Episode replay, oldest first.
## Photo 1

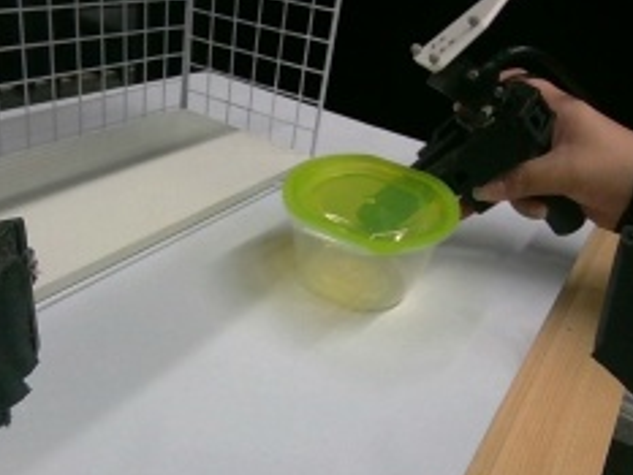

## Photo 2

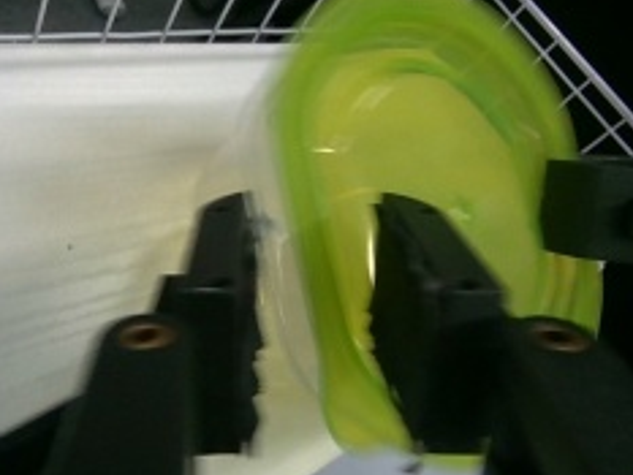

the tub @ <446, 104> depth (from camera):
6.5 in
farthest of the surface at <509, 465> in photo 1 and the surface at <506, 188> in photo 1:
the surface at <506, 188> in photo 1
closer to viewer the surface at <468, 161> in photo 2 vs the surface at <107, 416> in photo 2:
the surface at <107, 416> in photo 2
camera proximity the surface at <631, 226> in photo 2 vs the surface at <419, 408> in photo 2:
the surface at <419, 408> in photo 2
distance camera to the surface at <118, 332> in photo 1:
12.0 in
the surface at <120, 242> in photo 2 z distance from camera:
6.6 in
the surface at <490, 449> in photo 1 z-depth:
12.2 in
